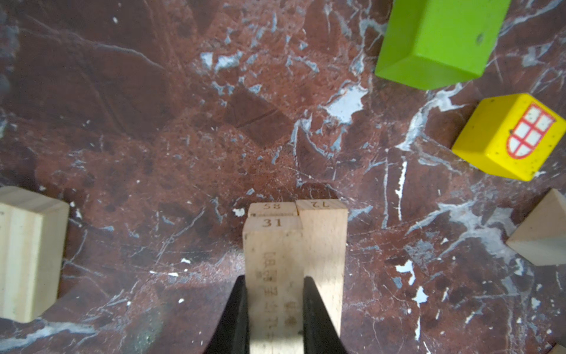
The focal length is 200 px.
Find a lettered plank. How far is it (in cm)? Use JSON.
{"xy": [272, 234], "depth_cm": 7.9}
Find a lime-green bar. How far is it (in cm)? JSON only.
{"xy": [441, 36], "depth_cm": 7.1}
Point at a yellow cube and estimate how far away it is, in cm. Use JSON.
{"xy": [513, 130], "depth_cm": 8.9}
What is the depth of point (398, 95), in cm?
10.3
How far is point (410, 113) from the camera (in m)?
0.105
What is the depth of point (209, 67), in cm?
9.6
